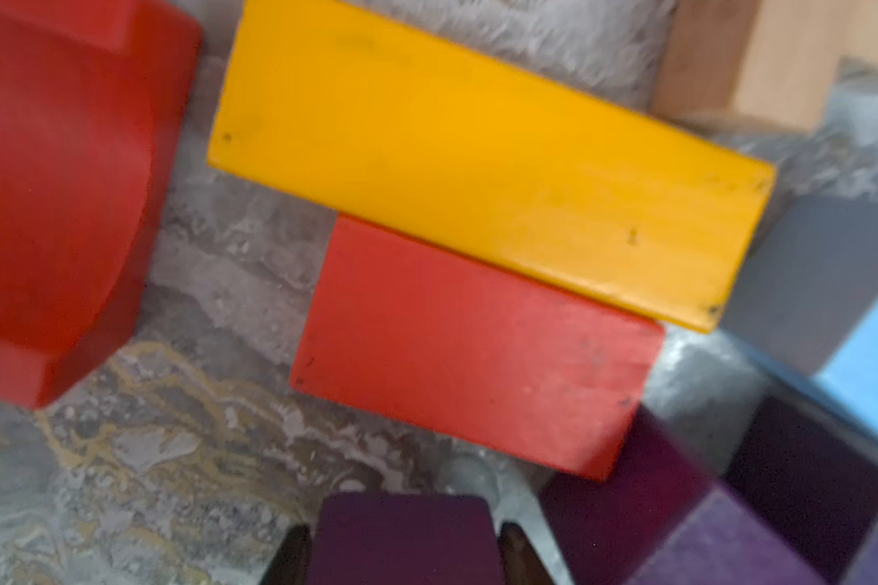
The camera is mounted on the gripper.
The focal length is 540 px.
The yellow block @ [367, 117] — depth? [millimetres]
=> About 85 millimetres
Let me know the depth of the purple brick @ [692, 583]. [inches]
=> About 3.4 inches
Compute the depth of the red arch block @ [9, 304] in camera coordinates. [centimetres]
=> About 8.1 centimetres
